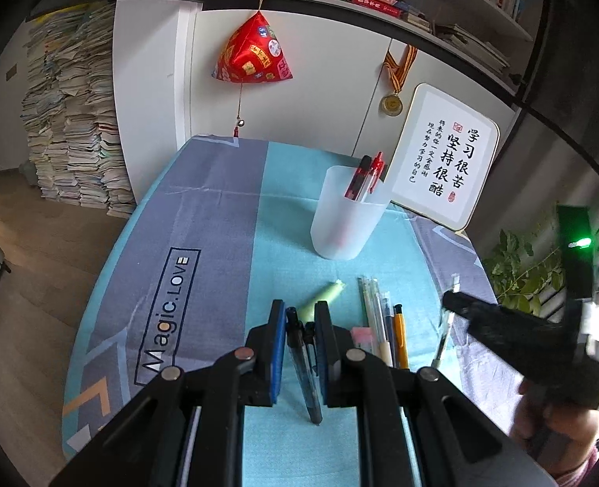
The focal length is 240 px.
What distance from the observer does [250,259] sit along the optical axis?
27.1 centimetres

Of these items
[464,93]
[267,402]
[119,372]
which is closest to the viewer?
[267,402]

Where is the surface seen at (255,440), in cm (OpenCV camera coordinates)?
(-3.7, 16.3, 14.7)

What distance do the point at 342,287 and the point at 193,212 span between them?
0.21 meters

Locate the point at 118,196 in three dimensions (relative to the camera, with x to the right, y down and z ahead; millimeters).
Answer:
(-804, -214, 834)

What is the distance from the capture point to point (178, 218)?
11.35 inches

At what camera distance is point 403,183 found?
38.9 cm

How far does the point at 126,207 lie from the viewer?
87.9cm

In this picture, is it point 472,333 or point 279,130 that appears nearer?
point 472,333

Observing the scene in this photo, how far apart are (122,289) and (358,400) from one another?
0.26m

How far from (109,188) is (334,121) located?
3.155 feet

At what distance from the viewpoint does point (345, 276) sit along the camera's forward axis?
28.2cm

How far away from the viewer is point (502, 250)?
472mm

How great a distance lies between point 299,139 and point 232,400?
0.71m

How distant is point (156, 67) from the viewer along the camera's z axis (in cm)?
42.1

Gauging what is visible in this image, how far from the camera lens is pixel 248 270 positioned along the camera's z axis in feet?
0.85

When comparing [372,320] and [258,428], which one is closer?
[258,428]
